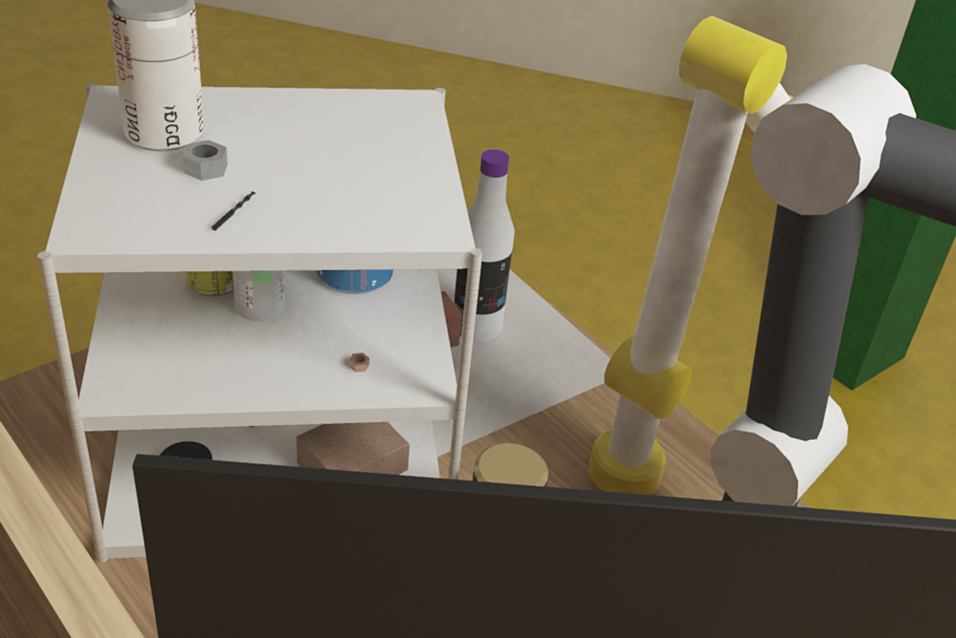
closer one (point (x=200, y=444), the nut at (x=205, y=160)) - the nut at (x=205, y=160)
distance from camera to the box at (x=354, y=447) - 110 centimeters
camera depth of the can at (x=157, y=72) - 90 centimeters
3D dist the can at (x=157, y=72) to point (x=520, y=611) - 54 centimeters
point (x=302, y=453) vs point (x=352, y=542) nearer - point (x=352, y=542)
